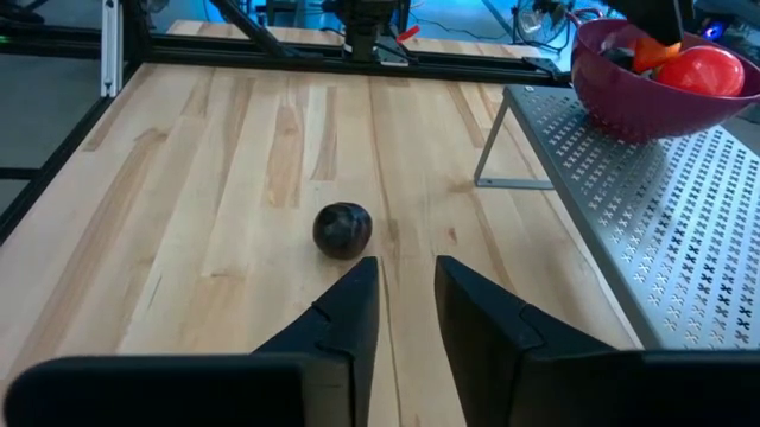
> As seen in the frame, on which horizontal side of the fingertips is the dark ball @ 344,220? Format: JSON
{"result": "left"}
> Is the dark ball @ 344,220 on the right-hand or left-hand side of the purple bowl @ 643,110 in this picture? Format: JSON
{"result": "left"}
> If only the gripper can move, must it move right to line up with the red ball @ 703,71? Format: JSON
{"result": true}
